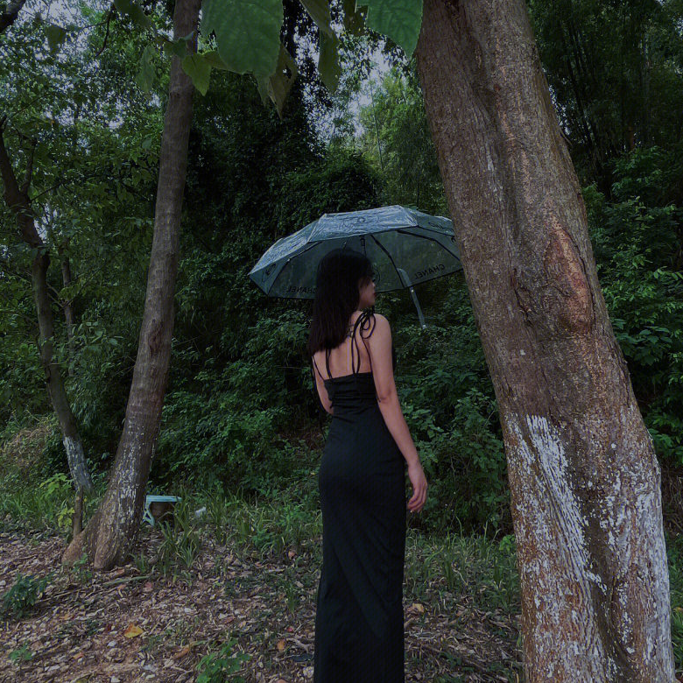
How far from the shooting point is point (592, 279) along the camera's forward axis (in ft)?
4.17

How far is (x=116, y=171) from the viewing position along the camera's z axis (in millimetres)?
5762

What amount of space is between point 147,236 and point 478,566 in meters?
3.88

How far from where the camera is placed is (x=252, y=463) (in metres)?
7.11

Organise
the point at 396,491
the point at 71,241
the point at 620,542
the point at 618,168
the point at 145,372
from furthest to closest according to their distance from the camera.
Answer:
the point at 618,168 > the point at 71,241 > the point at 145,372 > the point at 396,491 > the point at 620,542

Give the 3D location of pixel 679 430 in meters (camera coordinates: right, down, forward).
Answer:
(3.22, 0.84, 5.29)

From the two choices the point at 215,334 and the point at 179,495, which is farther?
the point at 215,334

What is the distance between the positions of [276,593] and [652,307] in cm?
454

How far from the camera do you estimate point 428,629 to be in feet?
9.14

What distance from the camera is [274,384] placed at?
8445 mm

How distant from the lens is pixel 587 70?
8.92m

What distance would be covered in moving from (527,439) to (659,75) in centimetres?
998

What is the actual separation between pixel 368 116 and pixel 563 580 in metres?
12.6

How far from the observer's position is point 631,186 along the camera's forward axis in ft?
24.3

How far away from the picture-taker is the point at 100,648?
2.88 metres

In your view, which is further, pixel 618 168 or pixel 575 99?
pixel 575 99

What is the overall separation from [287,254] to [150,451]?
180 centimetres

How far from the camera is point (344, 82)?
997cm

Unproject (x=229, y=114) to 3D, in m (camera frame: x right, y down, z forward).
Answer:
(-1.85, -3.80, 9.58)

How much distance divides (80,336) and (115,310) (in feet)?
9.55

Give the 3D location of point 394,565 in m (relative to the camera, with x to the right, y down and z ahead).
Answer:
(0.20, 0.81, 2.09)

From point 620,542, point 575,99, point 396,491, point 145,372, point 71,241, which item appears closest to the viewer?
point 620,542
